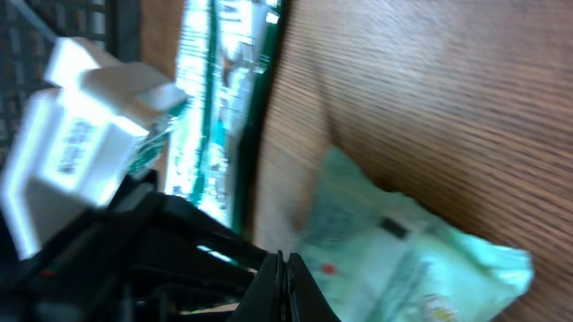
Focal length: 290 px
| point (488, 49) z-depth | 3.9 inches. |
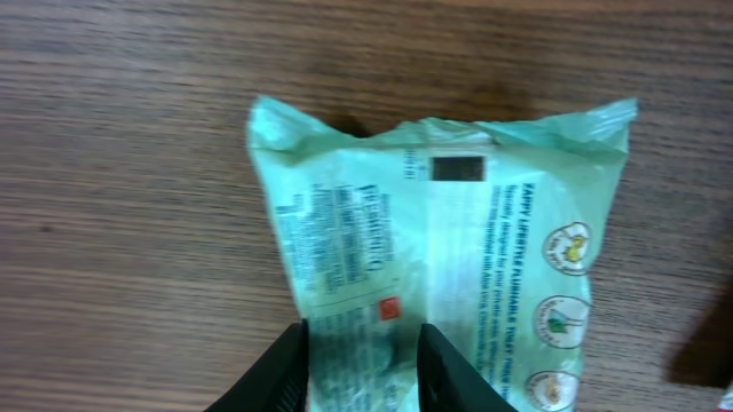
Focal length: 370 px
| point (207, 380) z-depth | 5.1 inches. |
